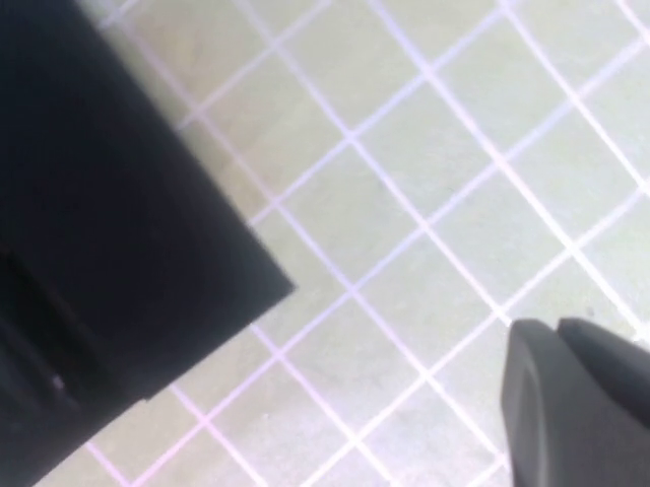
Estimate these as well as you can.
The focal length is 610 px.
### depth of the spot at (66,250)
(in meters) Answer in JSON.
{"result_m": 0.212}

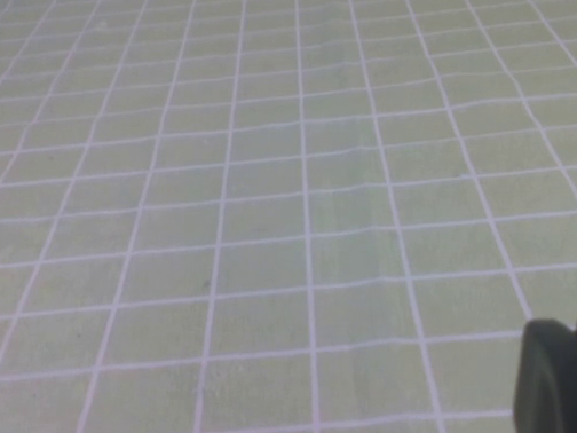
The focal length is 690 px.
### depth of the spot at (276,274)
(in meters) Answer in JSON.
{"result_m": 0.370}

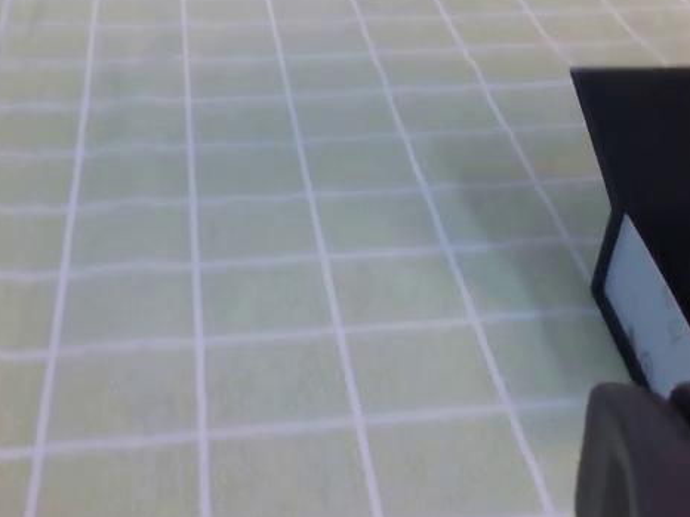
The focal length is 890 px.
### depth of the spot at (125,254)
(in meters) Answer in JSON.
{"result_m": 0.353}

